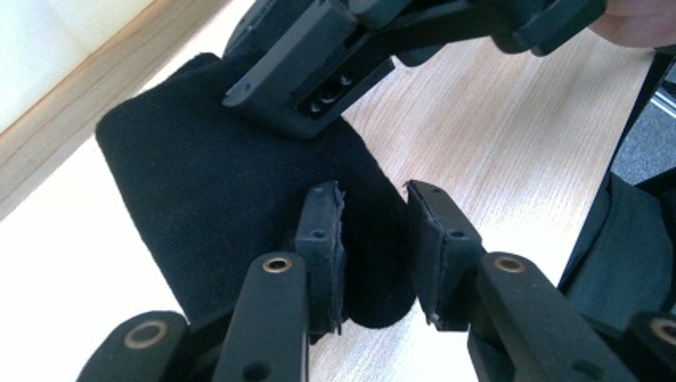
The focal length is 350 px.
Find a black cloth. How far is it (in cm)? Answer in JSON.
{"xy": [214, 179], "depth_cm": 8.6}
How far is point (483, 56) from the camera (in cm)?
17.7
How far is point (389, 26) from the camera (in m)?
0.074
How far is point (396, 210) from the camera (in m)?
0.100
